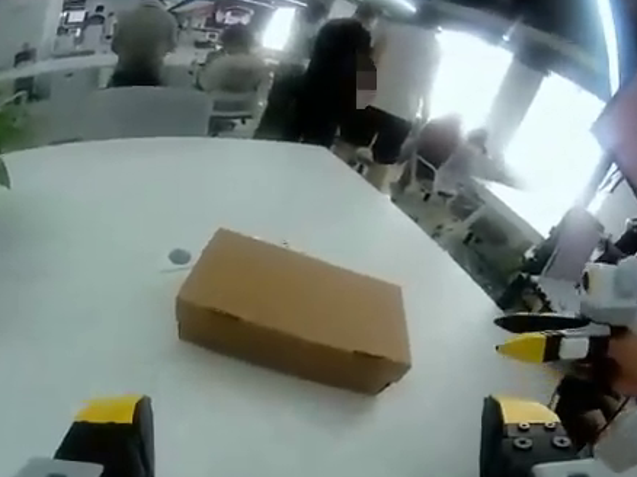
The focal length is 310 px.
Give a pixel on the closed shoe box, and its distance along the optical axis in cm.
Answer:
[293, 309], 36.9 cm

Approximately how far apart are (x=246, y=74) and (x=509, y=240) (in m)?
2.536

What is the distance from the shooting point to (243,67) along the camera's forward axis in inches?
84.32

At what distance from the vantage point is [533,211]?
2.235m

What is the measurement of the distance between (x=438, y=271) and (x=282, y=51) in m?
3.274

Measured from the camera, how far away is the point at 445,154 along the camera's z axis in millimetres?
2777

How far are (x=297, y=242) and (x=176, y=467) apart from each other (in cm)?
48.1

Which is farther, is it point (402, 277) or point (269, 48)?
point (269, 48)

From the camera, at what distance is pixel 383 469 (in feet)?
1.008

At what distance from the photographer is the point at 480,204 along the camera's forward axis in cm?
229.4

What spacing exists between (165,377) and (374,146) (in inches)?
99.90

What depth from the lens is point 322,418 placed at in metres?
0.349

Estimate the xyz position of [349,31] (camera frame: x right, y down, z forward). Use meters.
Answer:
(0.245, -1.593, 1.962)

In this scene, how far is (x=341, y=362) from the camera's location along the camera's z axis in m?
0.358

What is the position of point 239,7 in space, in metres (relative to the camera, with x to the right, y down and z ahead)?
(-0.846, -2.604, 2.645)

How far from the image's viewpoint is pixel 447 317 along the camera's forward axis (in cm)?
60.6

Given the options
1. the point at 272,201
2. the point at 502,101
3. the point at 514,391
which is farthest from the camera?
the point at 502,101

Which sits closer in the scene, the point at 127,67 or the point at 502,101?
the point at 127,67
